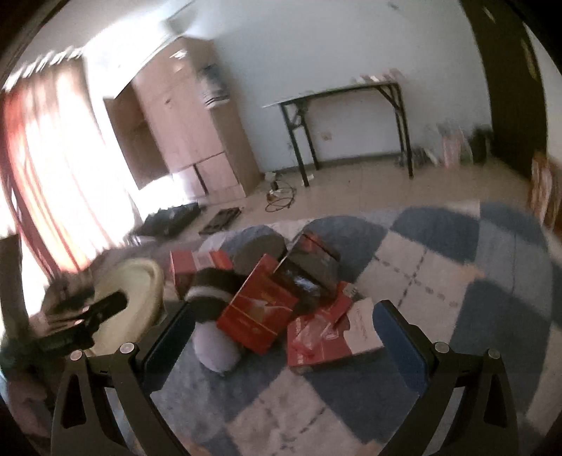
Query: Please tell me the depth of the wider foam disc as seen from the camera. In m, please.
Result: no wider foam disc in this image
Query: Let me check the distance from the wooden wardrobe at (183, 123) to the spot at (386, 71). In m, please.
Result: around 1.578 metres
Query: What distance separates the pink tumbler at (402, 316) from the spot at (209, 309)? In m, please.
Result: no pink tumbler in view
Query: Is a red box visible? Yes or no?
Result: yes
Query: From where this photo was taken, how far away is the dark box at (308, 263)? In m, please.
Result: around 0.187 metres
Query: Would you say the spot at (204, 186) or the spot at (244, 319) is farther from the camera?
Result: the spot at (204, 186)
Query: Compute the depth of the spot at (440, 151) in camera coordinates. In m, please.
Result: around 1.151 metres
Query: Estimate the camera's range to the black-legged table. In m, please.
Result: around 0.999 metres
